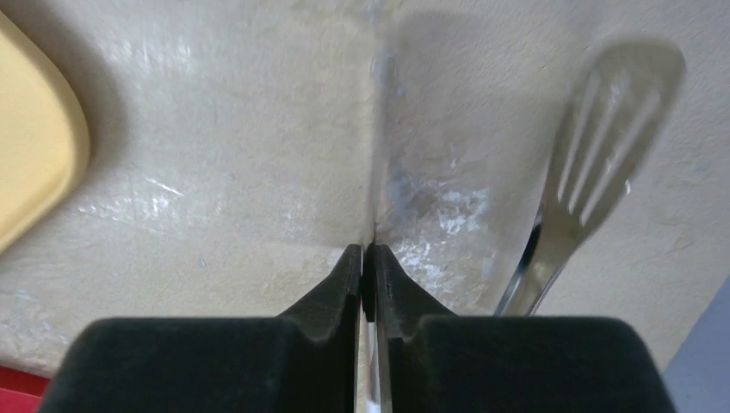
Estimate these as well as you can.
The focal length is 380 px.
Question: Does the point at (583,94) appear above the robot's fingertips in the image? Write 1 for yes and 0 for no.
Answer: 1.

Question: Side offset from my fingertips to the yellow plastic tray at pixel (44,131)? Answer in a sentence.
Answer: The left-right offset of the yellow plastic tray at pixel (44,131) with respect to the end effector is 0.113 m left.

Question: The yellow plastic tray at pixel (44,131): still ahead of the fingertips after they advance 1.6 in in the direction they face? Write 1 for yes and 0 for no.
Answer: 0

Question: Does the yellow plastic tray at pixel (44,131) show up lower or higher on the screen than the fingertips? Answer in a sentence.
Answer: The yellow plastic tray at pixel (44,131) is higher in the image.

